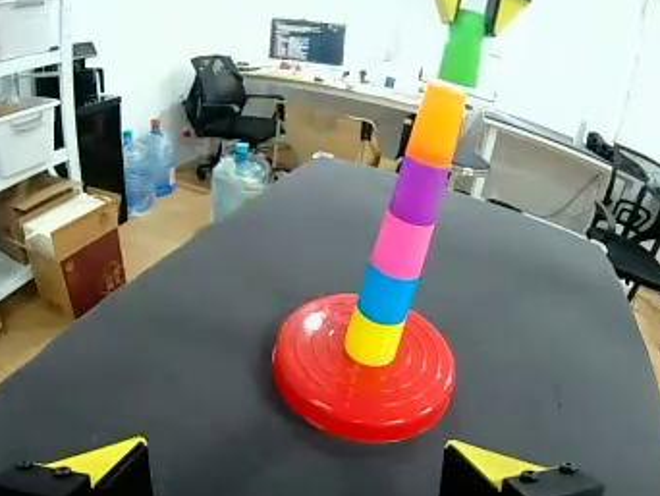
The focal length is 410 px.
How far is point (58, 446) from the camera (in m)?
0.26
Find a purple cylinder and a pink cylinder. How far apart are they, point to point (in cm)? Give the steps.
Purple cylinder: at (421, 184), depth ≈ 26.7 cm
Pink cylinder: at (400, 253), depth ≈ 29.5 cm
Gap in the image plane ≈ 4.7 cm
Depth gap = 29.5 − 26.7 = 2.8 cm
Total distance = √(gap in the image plane² + depth gap²) = √(4.7² + 2.8²) = 5.5 cm
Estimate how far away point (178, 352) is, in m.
0.37
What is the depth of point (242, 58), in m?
2.88
